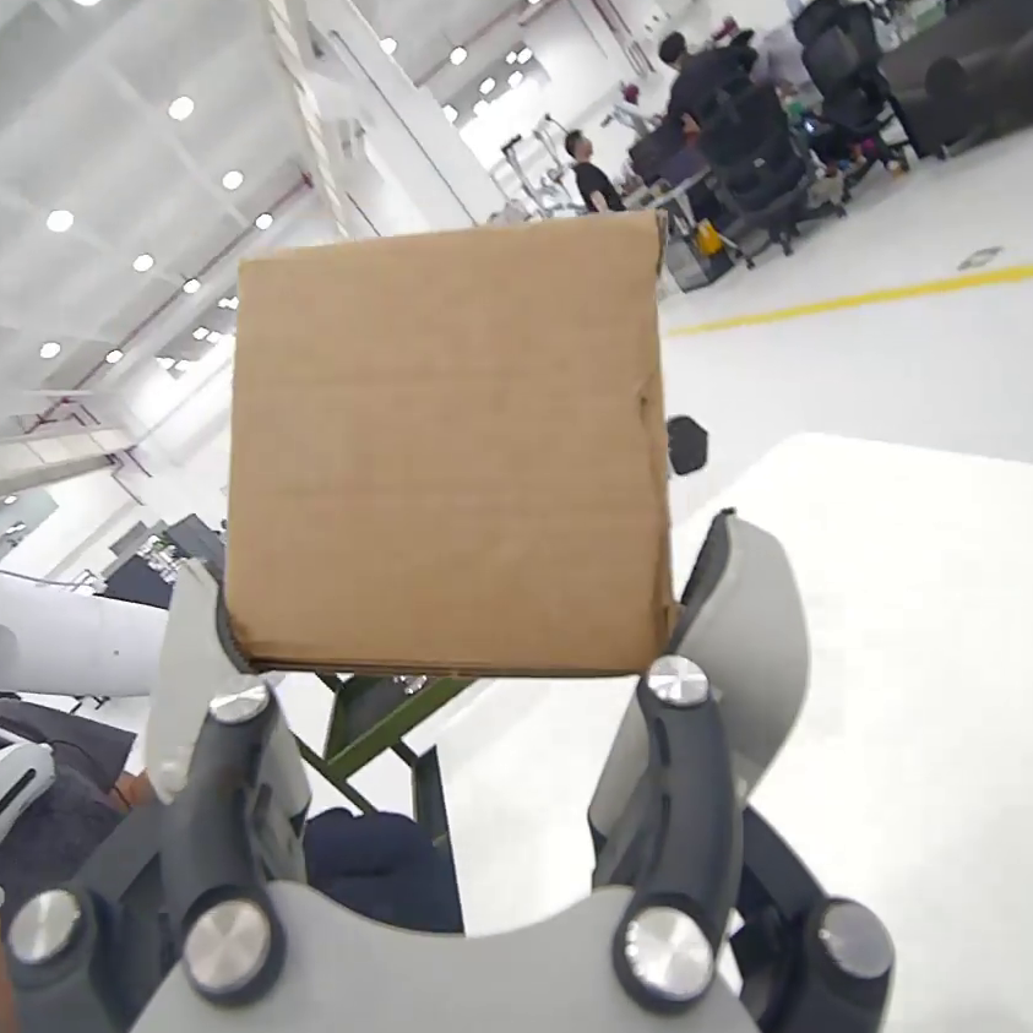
Q: Determine whether the brown cardboard carton is narrower than 3 cm. Answer yes or no.
A: no
